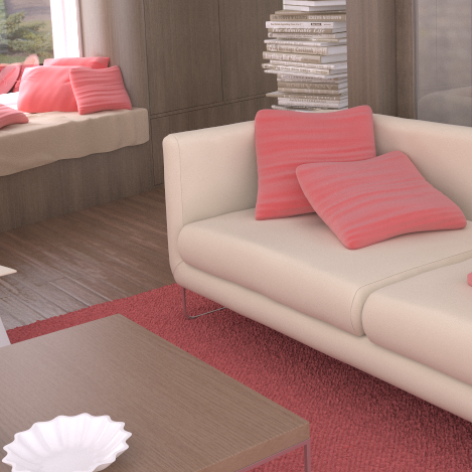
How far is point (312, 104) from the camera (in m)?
5.21
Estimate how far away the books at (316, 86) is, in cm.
520.5
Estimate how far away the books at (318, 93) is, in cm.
522.6
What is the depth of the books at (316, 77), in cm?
519.8
